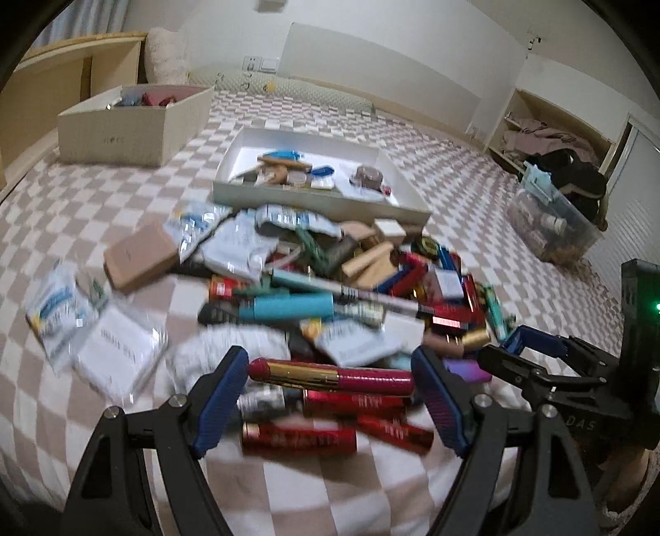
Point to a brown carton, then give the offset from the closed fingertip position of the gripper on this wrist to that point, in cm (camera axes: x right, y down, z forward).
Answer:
[142,257], offset (-17.6, -5.9, 6.3)

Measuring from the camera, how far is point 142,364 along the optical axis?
0.471 feet

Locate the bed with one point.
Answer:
(103, 205)

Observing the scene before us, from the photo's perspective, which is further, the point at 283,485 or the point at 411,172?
the point at 411,172

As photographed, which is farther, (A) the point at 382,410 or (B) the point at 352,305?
(B) the point at 352,305

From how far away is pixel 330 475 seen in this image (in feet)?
0.45

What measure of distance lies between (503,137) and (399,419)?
1.91 metres

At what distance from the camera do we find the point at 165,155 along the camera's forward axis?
345mm

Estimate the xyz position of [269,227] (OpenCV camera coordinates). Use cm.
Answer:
(-6.0, -5.7, 25.7)

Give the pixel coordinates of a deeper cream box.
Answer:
(127,132)

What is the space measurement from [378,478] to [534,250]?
2.401 feet

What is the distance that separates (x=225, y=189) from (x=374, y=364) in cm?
25.3

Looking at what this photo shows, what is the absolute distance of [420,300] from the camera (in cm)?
26.5

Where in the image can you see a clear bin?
[553, 222]

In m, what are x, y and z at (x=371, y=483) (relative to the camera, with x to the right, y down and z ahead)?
(0.032, 0.144, 0.137)

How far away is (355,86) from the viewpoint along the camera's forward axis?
3.281 ft

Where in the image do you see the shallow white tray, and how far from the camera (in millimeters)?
(322,202), 309 millimeters

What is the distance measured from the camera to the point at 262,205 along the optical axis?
0.971 feet

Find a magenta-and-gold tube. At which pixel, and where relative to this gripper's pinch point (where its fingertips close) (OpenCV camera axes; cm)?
(330, 375), offset (0.1, 0.7, -2.2)

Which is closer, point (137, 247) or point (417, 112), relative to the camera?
point (137, 247)

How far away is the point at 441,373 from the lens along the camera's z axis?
8.8cm

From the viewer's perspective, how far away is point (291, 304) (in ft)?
0.69

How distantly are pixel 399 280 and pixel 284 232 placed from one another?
0.13m
